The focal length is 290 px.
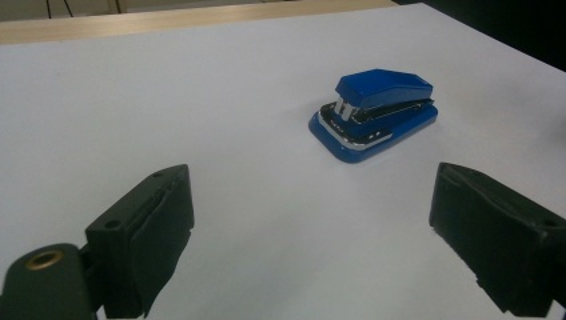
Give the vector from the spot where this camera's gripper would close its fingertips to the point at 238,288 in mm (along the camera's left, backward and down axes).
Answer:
(33, -38, 61)

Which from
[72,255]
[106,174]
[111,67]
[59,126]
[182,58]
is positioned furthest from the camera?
[182,58]

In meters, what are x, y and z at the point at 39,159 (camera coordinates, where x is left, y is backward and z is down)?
(0.155, -0.183, 0.000)

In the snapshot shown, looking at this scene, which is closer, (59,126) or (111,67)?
(59,126)

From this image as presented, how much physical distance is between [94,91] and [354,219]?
0.227 meters

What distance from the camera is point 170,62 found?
0.921ft

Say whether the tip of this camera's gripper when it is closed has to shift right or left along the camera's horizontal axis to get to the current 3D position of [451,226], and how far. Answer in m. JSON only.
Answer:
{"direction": "right", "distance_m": 0.038}

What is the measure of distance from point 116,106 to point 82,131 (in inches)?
1.34

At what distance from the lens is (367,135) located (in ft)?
0.760

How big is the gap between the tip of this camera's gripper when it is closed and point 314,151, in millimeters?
120

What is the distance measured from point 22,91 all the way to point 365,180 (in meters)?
0.272

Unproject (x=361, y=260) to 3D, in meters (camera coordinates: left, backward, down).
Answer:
(-0.048, -0.174, 0.061)

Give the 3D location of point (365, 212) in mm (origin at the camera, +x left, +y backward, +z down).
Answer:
(-57, -198, 37)

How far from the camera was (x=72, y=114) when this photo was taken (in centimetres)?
21.4

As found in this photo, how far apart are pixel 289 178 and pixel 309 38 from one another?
0.238 meters

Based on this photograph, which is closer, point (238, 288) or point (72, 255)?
point (72, 255)

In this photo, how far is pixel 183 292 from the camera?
14.5 cm

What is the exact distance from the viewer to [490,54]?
1.478ft

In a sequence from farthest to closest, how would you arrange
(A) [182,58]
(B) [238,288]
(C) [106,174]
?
(A) [182,58]
(C) [106,174]
(B) [238,288]

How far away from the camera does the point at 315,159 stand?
226mm

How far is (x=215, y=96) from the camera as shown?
10.09 inches

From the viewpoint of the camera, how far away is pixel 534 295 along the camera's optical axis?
0.063 meters

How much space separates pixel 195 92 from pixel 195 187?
104mm

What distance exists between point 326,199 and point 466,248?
124 mm

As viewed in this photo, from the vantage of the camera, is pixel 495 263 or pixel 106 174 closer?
pixel 495 263

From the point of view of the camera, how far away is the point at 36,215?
0.158 m

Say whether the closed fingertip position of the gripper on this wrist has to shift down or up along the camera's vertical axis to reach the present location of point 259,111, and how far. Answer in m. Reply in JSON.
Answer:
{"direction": "up", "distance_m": 0.049}
